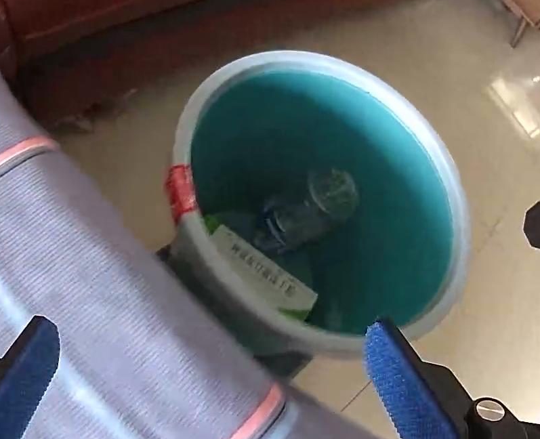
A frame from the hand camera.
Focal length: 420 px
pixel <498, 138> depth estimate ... 111.4 centimeters
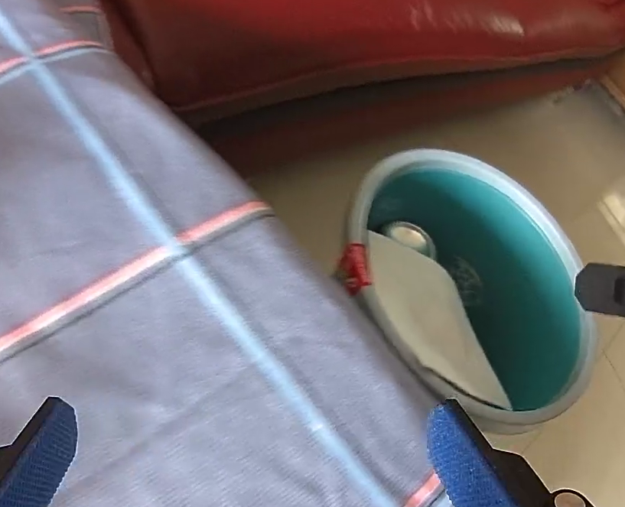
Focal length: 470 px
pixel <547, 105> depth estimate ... 143.3 centimeters
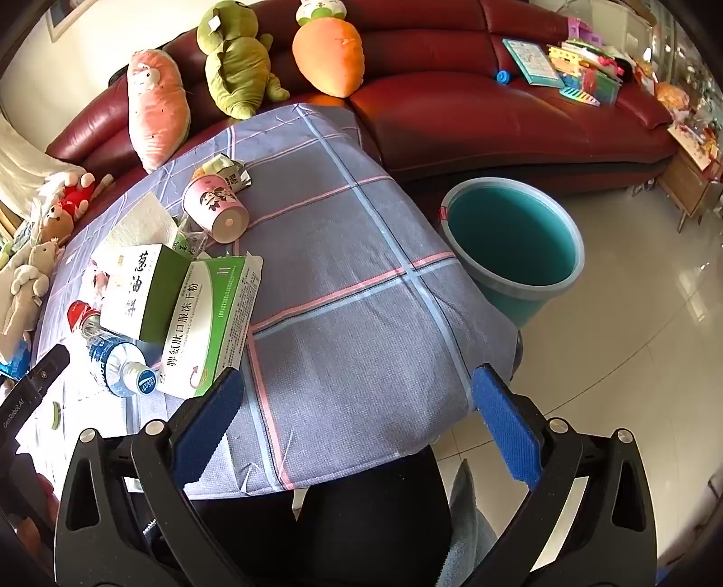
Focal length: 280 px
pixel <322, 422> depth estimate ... 19.8 centimeters
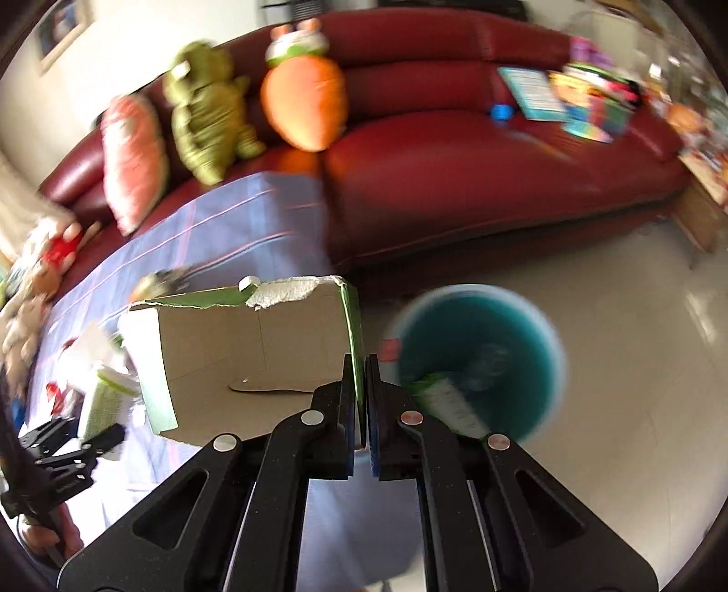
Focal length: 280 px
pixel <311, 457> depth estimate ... 6.8 centimeters
